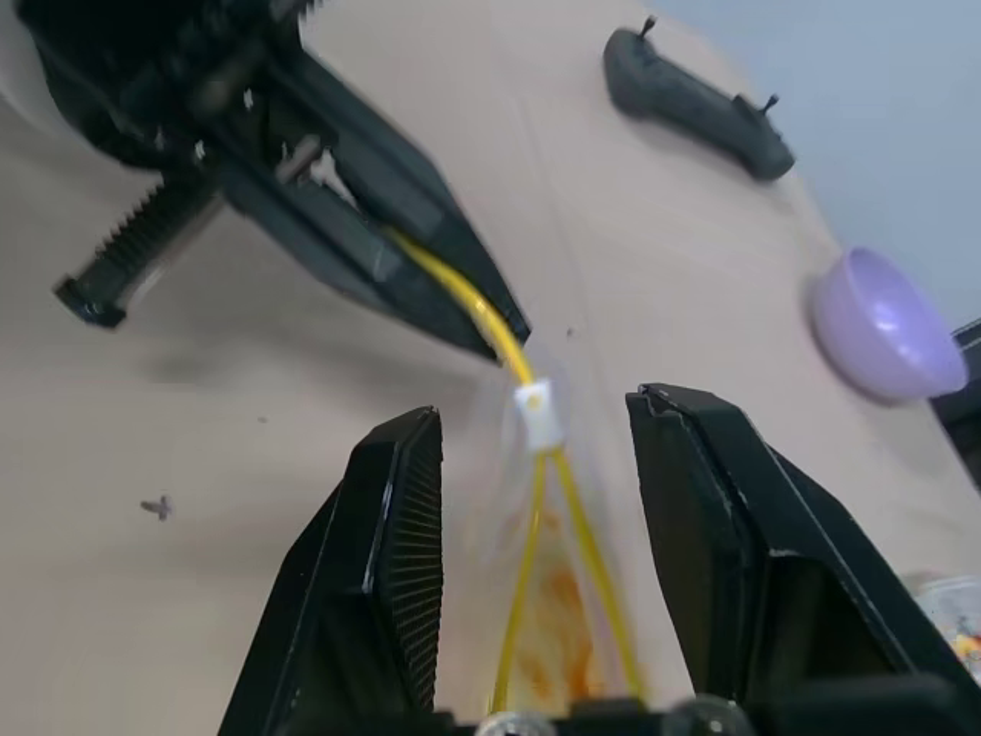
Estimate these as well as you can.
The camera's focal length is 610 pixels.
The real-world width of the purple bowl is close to 0.118 meters.
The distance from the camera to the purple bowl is 0.483 meters.
